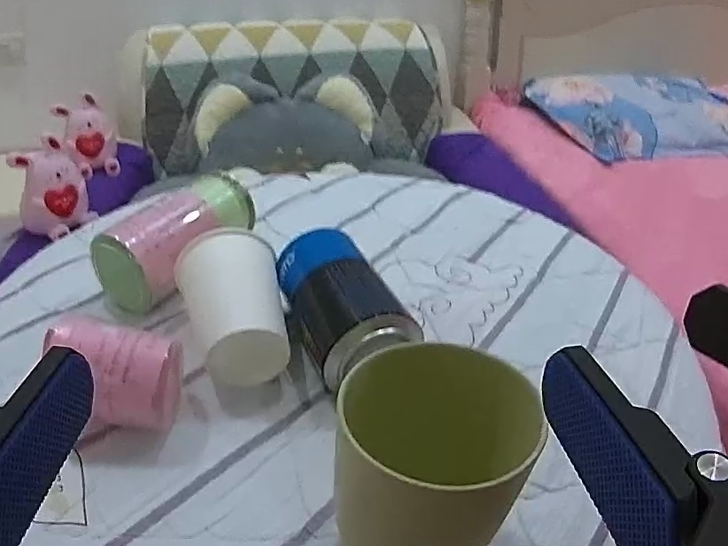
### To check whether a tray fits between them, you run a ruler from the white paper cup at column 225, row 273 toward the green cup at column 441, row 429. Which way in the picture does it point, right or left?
right

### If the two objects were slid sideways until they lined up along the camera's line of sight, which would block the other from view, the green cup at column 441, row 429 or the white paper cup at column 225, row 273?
the green cup

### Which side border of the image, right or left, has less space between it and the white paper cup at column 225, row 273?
left

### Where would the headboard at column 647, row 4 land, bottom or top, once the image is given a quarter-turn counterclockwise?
top

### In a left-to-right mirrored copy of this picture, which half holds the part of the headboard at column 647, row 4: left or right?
left

